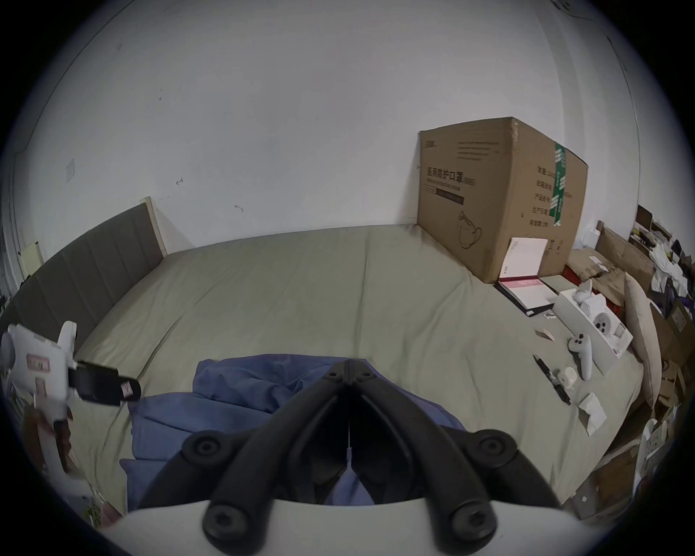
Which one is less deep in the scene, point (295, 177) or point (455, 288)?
point (455, 288)
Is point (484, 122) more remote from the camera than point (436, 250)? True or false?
false
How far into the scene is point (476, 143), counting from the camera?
46.5 cm
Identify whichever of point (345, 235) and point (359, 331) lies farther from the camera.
point (345, 235)
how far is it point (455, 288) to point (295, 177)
81.9 cm
